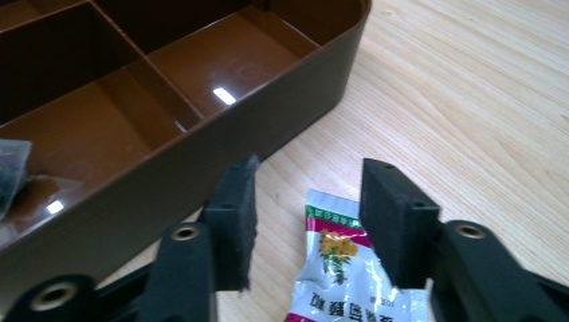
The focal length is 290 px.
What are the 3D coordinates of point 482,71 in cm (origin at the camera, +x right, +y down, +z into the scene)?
(15.7, -7.1, 22.8)

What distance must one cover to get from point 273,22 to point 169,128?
12.8 centimetres

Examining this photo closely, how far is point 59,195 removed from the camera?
0.160m

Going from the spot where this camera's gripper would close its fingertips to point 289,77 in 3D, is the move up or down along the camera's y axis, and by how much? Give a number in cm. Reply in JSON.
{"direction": "up", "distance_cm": 4.7}

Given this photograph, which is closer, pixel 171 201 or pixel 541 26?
pixel 171 201

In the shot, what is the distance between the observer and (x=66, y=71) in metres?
0.185

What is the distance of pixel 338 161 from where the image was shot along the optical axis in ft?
0.597

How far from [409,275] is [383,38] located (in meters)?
0.222

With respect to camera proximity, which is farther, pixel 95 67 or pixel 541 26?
pixel 541 26

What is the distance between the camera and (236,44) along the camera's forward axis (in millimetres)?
227

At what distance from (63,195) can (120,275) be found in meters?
0.059

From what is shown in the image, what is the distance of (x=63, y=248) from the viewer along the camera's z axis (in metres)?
0.104

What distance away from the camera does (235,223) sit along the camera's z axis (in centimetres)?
6.9

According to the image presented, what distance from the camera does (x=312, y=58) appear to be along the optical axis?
0.137 m

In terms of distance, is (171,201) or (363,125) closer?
(171,201)

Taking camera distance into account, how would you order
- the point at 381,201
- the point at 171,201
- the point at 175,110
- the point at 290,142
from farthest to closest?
the point at 290,142
the point at 175,110
the point at 171,201
the point at 381,201

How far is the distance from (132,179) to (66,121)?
0.390ft

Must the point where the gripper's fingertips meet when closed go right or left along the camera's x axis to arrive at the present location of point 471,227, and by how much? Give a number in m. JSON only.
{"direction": "right", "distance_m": 0.033}

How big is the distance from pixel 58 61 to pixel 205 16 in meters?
0.107

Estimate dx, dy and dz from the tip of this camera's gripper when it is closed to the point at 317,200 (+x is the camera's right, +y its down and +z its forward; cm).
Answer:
(0.9, 1.2, 4.0)

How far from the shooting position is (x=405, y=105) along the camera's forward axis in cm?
20.8

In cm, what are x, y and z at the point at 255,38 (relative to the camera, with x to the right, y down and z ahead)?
(-2.2, -9.9, 23.2)

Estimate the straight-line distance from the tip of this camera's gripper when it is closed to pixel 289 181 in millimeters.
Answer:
62

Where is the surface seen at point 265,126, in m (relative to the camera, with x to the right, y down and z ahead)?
(-0.009, -0.018, 0.150)

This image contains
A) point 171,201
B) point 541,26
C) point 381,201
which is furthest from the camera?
point 541,26

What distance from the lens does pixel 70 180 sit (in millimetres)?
164

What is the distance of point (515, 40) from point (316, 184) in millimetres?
229
